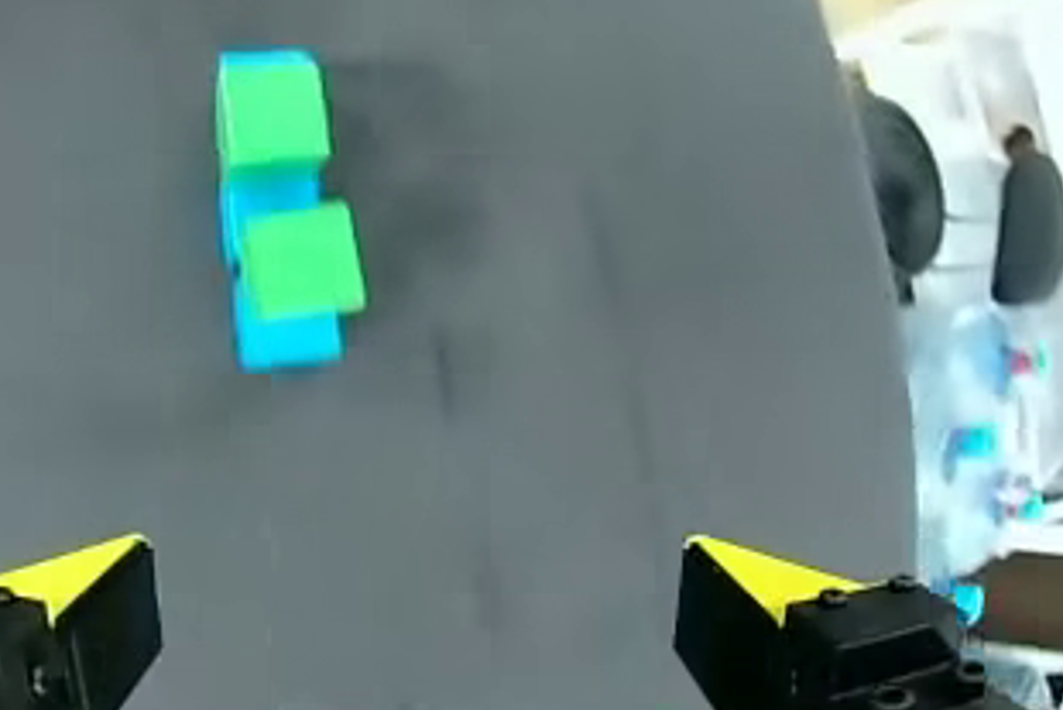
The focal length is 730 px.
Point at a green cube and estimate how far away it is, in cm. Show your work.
Location: (296, 252)
Edge pixels: (246, 275), (357, 254)
Size in pixels = sqrt((357 - 246)^2 + (275 - 254)^2) = 113 px
Actual size: about 3.2 cm
Depth = focal length * actual size / size in pixels = 730 * 3.2 / 113 = 20.7 cm
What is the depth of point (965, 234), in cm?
103.9
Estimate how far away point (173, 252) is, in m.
0.243
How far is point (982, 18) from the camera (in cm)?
111.5
